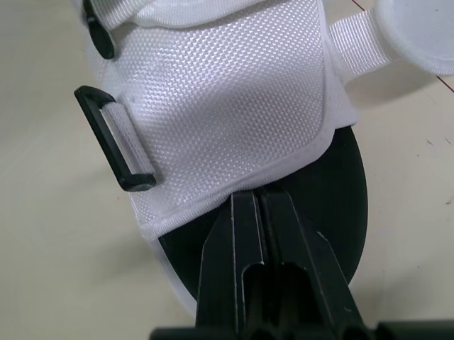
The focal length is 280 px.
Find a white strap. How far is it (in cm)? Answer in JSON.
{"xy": [364, 51], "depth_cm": 11.4}
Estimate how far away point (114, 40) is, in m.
0.096
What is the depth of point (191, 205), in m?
0.093
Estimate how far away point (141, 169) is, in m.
0.088
